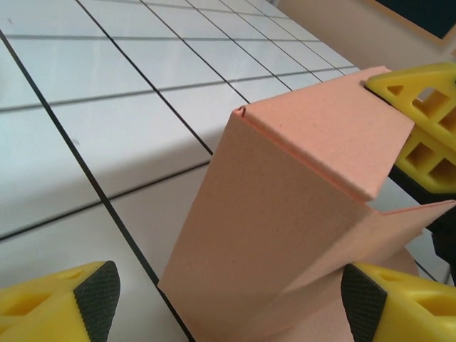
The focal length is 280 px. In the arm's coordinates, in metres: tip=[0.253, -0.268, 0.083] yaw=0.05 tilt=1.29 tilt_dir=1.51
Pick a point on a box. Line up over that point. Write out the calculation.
Box: at (285, 206)
Going straight down, the gripper lands at: (230, 275)
Error right in the image ≈ 0.002 m
Error up in the image ≈ 0.005 m
Image right, in the arm's axes = (cos(yaw), sin(yaw)) = (cos(0.05), sin(0.05)) = (0.999, 0.050)
Image up, in the arm's axes = (-sin(yaw), cos(yaw)) = (-0.050, 0.999)
Move = error right · image right + error up · image up = 0.002 · (0.999, 0.050) + 0.005 · (-0.050, 0.999) = (0.002, 0.005) m
New position = tip + move = (0.253, -0.268) + (0.002, 0.005) = (0.255, -0.263) m
Distance to move = √(0.002² + 0.005²) = 0.005 m
Lined up before the move (within 0.02 m)? 0.005 < 0.02, so yes
